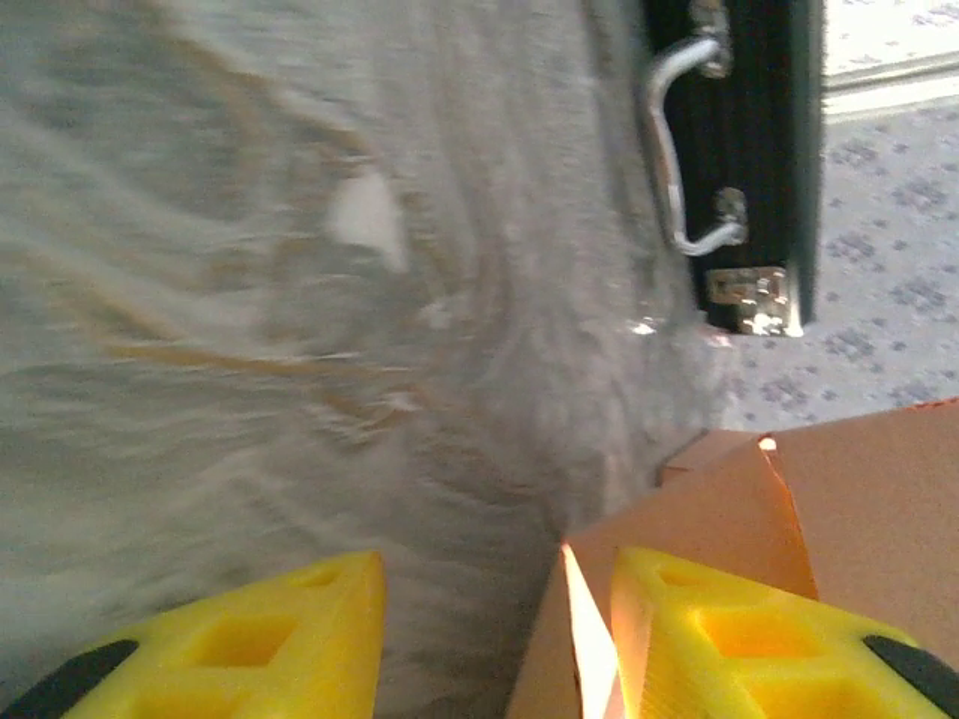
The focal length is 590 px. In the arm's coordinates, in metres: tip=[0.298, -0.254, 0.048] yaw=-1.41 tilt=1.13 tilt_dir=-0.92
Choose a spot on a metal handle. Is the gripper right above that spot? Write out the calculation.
Metal handle: at (708, 51)
Spot straight below the gripper: (342, 550)
Offset right in the image ~ 0.177 m
Offset up in the image ~ 0.164 m
Image right, in the arm's axes = (cos(yaw), sin(yaw)) = (cos(-1.41), sin(-1.41)) = (0.160, -0.987)
Image up, in the arm's axes = (-sin(yaw), cos(yaw)) = (0.987, 0.160)
Move = offset right * image right + offset up * image up = 0.177 * (0.160, -0.987) + 0.164 * (0.987, 0.160) = (0.190, -0.148) m
New position = tip + move = (0.298, -0.254) + (0.190, -0.148) = (0.488, -0.402) m
Distance to move = sqrt(0.190**2 + (-0.148)**2) = 0.241 m
Lined up (within 0.02 m)? 0.241 >= 0.02, so no
